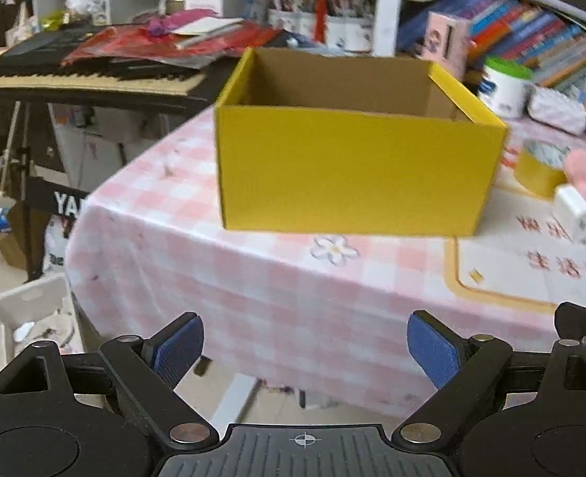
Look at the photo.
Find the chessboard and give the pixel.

I don't see any chessboard in this image.

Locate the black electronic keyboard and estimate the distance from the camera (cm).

(84, 74), 71.3cm

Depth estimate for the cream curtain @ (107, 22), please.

I don't see a cream curtain.

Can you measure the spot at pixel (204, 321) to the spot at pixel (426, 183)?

~26.9cm

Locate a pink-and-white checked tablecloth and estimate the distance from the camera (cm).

(179, 239), 35.6cm

